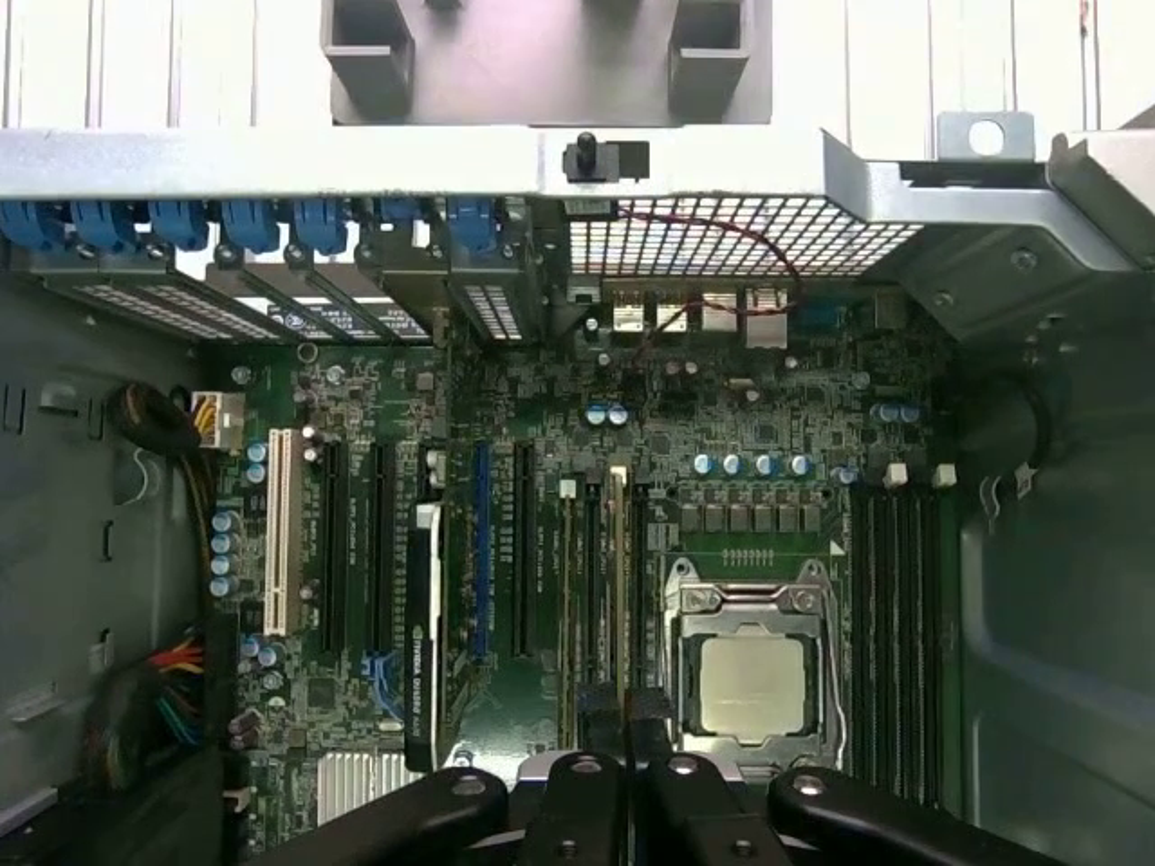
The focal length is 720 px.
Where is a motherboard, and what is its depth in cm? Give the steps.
Position in the image: (495, 558)
Opposite edges: (215, 597), (937, 541)
Apparent size = √((937 - 215)² + (597 - 541)²) = 724 px
True size ≈ 30.9 cm
Depth = focal length · true size / apparent size = 720 · 30.9 / 724 = 30.7 cm
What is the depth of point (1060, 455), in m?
0.24
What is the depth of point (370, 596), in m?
0.30
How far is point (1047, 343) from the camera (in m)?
0.24
